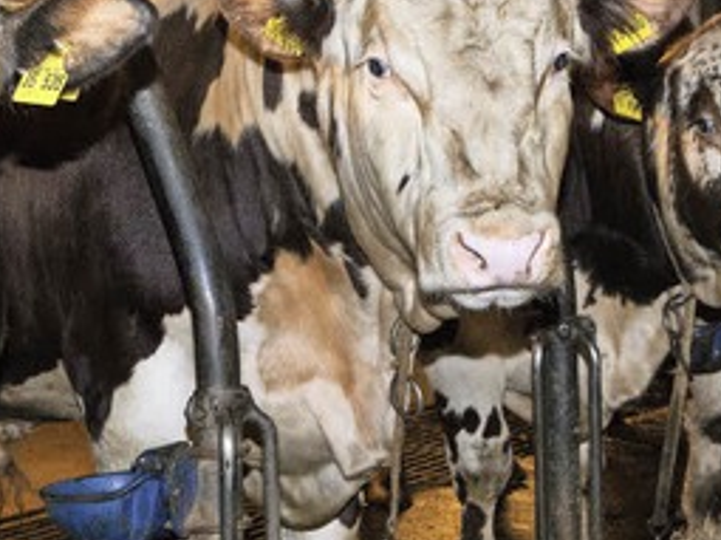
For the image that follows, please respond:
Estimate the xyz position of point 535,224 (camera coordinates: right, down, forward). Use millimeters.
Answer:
(338, -87, 3769)

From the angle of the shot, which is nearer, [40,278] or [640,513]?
[40,278]

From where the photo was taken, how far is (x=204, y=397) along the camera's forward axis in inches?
132

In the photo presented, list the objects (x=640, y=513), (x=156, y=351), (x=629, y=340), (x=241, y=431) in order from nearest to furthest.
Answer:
(x=241, y=431)
(x=156, y=351)
(x=629, y=340)
(x=640, y=513)

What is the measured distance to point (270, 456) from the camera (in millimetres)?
3420

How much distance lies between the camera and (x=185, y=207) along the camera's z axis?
11.5 feet

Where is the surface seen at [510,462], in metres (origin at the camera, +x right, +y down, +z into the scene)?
(0.45, 0.58, 5.90)

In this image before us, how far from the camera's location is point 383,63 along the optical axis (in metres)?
4.13

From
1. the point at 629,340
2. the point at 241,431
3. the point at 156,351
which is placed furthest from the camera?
the point at 629,340

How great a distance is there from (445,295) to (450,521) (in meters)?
4.09

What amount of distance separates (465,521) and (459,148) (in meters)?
2.32

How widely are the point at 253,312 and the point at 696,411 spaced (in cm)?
247

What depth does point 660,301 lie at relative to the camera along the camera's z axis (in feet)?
20.3

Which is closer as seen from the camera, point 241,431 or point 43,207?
point 241,431

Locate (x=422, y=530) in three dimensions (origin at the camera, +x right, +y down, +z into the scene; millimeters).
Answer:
(244, 1019, 7645)

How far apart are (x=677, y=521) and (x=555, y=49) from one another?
396 cm

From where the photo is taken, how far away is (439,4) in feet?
13.4

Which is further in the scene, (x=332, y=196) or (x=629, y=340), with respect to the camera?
(x=629, y=340)

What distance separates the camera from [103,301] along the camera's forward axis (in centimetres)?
449

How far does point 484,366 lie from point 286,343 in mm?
1311

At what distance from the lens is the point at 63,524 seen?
3584mm

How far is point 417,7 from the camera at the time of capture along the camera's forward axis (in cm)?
410

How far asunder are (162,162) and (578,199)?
111 inches
